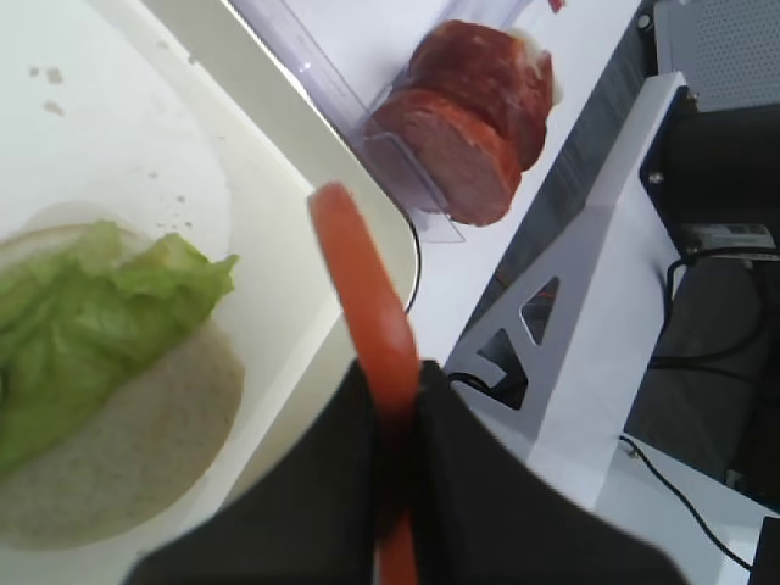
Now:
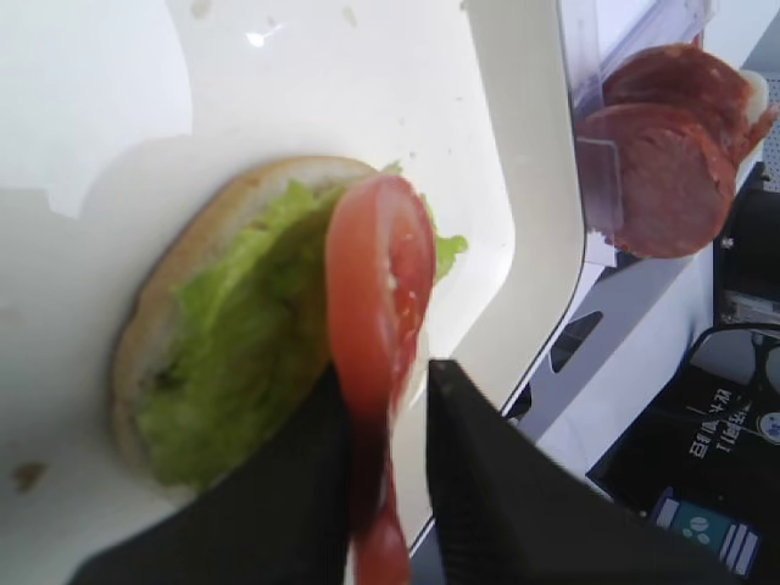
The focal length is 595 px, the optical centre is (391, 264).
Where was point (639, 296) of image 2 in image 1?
[584, 253]
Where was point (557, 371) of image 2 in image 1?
[539, 343]
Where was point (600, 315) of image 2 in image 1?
[557, 279]
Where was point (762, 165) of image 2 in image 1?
[685, 88]
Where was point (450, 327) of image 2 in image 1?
[300, 335]
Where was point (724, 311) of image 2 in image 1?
[689, 245]
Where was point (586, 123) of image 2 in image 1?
[369, 121]
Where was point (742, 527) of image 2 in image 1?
out of view
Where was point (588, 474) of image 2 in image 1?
[626, 438]
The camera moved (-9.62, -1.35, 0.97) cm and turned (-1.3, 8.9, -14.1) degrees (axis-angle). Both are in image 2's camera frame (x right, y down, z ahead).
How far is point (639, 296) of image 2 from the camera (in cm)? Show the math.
Same point in image 1: (584, 253)
Lens distortion: small
Corrected for the turn = (584, 253) rotated by (1.3, -8.9, 14.1) degrees = (485, 275)
Shift in x = 485 - 639 = -154 px
Pixels from centre = 485 - 391 = 94 px
Depth = (focal length * move right - pixels from centre * move ahead) / shift = (595 * (-9.62) - 94 * 0.97) / (-154) = (-5723.9 - 91.18) / (-154) = -5815.08 / (-154) = 37.8 cm
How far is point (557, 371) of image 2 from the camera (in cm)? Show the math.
Same point in image 1: (539, 343)
Lens distortion: small
Corrected for the turn = (539, 343) rotated by (1.3, -8.9, 14.1) degrees = (423, 349)
Shift in x = 423 - 557 = -134 px
Pixels from centre = 423 - 391 = 32 px
Depth = (focal length * move right - pixels from centre * move ahead) / shift = (595 * (-9.62) - 32 * 0.97) / (-134) = (-5723.9 - 31.04) / (-134) = -5754.94 / (-134) = 42.9 cm
